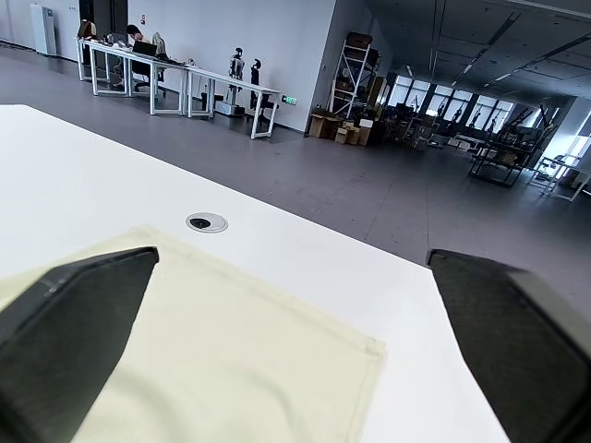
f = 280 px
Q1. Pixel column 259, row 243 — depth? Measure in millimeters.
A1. Estimated at 389 millimeters.

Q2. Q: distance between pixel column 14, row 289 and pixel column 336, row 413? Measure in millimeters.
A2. Somewhere around 286 millimeters.

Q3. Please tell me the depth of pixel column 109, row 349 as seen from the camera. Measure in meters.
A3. It's about 0.073 meters away.

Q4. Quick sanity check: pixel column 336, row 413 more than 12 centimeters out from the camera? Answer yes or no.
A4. yes

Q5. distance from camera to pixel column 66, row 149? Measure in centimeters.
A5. 51.9 centimeters.

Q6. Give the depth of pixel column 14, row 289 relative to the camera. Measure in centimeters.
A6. I'd estimate 23.7 centimeters.

